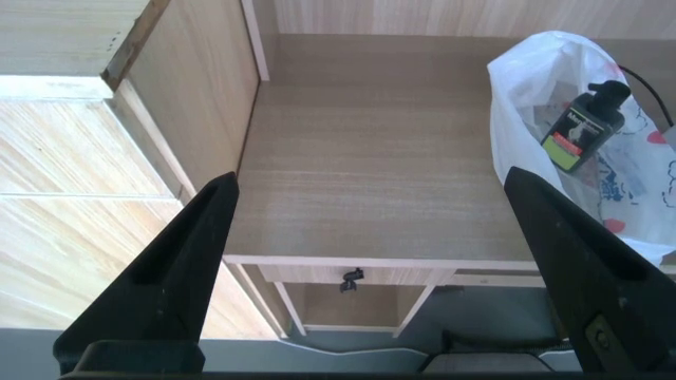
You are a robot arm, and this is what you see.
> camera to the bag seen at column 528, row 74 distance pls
21.0 in
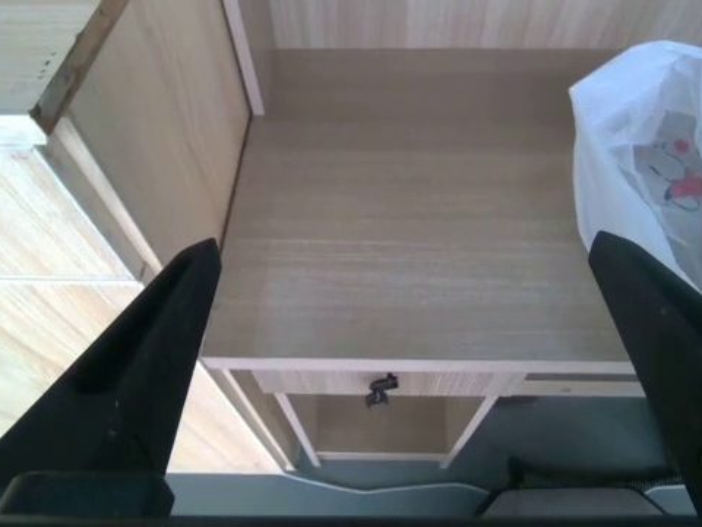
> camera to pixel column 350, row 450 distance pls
38.2 in
